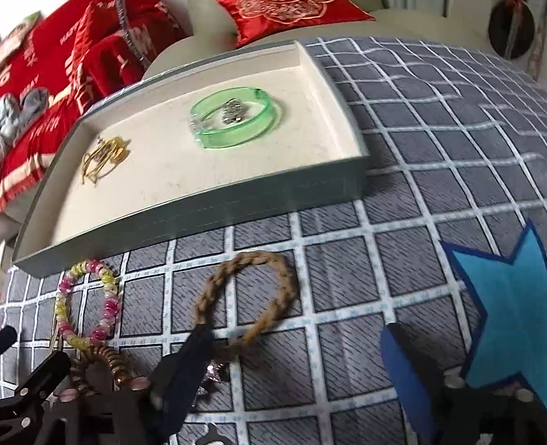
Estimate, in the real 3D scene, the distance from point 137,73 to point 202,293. 81 cm.
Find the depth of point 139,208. 19 cm.
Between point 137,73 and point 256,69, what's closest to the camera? Point 256,69.
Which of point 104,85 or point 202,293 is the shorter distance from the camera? Point 202,293.
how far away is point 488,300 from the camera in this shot 11 cm.
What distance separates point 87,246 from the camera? 15 cm.
